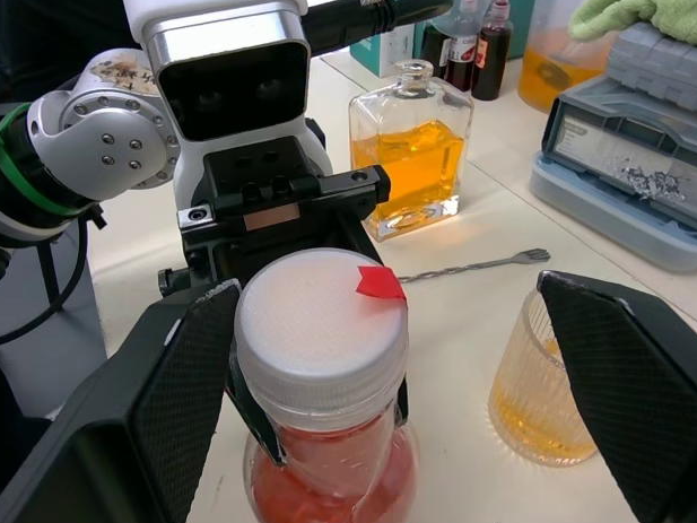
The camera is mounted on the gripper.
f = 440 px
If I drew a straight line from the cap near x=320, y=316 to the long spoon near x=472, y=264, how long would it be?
304 mm
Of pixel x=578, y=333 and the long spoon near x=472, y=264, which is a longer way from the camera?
the long spoon near x=472, y=264
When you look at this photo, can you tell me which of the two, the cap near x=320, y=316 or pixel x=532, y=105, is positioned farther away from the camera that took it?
pixel x=532, y=105
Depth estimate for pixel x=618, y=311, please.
74 mm
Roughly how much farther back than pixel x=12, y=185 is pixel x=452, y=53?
366 mm
